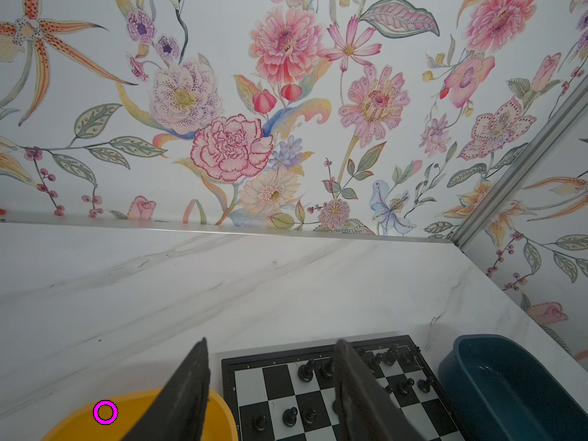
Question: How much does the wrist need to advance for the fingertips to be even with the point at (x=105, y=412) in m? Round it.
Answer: Around 0.06 m to go.

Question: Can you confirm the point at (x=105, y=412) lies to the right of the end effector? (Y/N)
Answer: N

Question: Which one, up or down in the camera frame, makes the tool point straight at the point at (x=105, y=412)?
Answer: Down, toward the point at (x=105, y=412).

